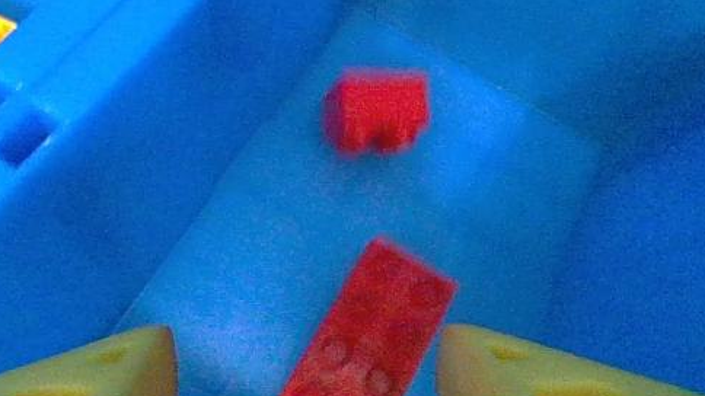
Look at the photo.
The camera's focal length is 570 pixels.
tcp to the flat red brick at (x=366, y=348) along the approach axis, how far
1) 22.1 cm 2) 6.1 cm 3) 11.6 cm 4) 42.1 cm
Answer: 2
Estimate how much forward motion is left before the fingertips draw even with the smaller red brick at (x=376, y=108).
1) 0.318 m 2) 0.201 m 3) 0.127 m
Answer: 3
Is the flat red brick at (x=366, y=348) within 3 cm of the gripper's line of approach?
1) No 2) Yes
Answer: 1
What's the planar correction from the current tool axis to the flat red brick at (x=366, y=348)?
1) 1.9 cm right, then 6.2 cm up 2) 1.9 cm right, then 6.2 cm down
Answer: 2
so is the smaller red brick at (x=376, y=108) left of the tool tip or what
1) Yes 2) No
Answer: 2
